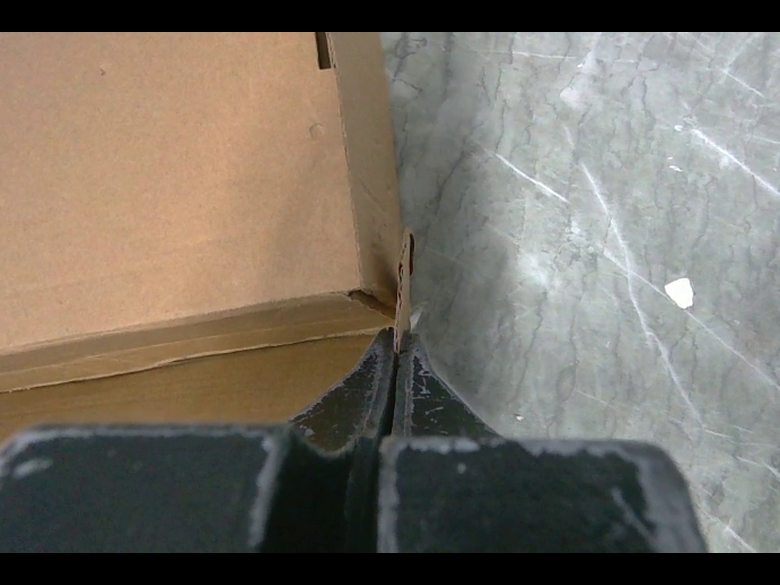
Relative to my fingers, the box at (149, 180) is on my left.
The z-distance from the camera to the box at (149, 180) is 0.132 m.
